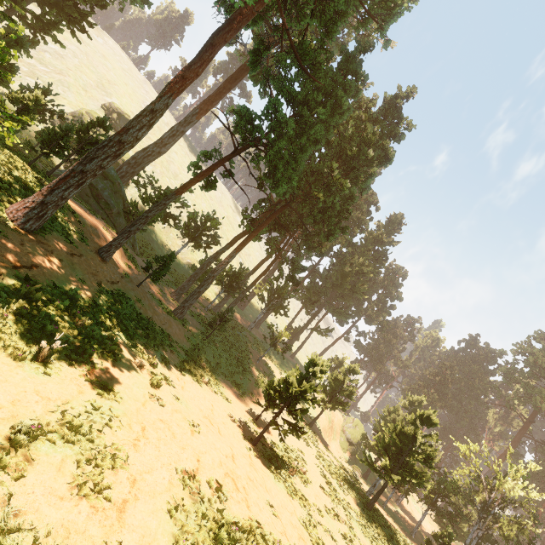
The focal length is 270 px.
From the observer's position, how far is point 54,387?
718cm

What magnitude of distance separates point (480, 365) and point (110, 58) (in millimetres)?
110635

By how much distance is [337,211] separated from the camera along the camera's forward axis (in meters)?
26.5

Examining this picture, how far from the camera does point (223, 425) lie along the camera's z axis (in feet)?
46.7

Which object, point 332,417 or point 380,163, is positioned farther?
point 332,417

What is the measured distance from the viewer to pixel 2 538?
388cm

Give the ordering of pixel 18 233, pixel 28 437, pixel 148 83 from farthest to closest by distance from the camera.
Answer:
pixel 148 83, pixel 18 233, pixel 28 437

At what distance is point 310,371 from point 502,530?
98.2 feet

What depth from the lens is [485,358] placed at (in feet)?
210

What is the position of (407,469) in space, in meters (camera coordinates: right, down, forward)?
(9.96, 14.55, 20.11)

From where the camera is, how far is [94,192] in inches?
989

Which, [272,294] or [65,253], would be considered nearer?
[65,253]

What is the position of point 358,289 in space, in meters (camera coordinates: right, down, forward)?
(14.53, 2.79, 45.81)

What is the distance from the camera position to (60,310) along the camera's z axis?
10.2m

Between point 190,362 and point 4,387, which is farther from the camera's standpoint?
point 190,362

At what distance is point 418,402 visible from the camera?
38.9 metres

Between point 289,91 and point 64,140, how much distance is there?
588 inches

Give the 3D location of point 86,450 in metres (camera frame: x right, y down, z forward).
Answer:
(-4.22, 4.02, 6.18)

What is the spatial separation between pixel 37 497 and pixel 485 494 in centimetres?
4103

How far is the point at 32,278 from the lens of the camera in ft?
32.9

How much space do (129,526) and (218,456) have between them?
506 centimetres

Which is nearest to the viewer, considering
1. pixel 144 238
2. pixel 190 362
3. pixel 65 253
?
pixel 65 253

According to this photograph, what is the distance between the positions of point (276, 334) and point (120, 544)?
5212 cm
